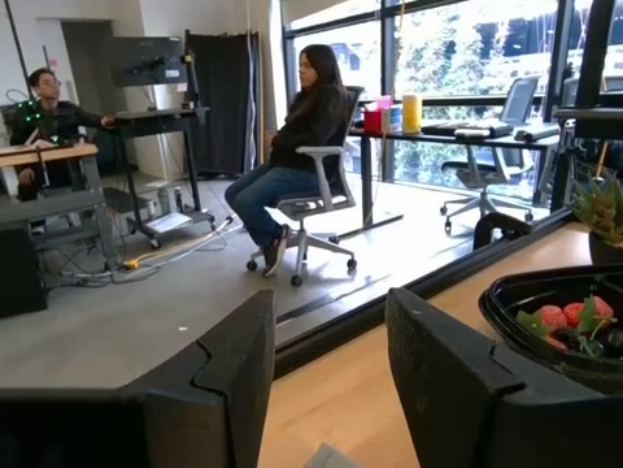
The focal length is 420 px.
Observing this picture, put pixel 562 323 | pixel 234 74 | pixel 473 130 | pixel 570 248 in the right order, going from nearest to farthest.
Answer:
pixel 562 323, pixel 570 248, pixel 473 130, pixel 234 74

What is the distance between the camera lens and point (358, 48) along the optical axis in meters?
3.833

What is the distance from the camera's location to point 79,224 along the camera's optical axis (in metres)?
3.104

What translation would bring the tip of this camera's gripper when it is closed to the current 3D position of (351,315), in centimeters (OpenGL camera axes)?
(3.6, -6.7, -34.4)

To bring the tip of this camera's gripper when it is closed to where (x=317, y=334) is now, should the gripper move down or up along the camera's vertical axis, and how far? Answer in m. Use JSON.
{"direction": "down", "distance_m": 0.081}

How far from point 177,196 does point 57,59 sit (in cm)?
200.6

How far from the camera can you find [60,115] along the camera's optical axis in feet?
9.132

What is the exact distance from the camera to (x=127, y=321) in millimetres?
2149

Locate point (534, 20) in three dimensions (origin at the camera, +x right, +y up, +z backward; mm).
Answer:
(1561, 1502, -3007)

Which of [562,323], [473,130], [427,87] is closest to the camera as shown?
[562,323]

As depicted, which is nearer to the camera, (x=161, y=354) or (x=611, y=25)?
(x=611, y=25)

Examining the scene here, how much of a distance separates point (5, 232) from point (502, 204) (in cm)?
321.7

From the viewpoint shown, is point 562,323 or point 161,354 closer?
point 562,323

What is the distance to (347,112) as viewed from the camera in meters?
2.224

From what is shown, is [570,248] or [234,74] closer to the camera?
[570,248]

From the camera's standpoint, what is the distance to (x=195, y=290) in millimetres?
2463

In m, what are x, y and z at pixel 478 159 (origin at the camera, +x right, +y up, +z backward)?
(1.147, 0.515, -2.945)

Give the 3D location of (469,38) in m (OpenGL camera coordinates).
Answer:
(1.215, 1.511, -3.295)

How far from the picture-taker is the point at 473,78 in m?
3.341

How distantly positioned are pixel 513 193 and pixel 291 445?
324.7 centimetres

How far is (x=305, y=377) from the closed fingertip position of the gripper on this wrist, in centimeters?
28.8

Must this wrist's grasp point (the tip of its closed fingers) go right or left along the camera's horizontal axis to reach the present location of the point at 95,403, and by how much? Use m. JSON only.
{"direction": "left", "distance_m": 0.024}

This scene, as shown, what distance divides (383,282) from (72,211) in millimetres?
1971

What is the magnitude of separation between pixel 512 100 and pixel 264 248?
1800 millimetres

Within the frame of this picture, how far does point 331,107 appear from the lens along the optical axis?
215.5 cm

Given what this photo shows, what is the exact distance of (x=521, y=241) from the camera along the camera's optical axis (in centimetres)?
61.9

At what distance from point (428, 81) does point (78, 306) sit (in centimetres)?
311.2
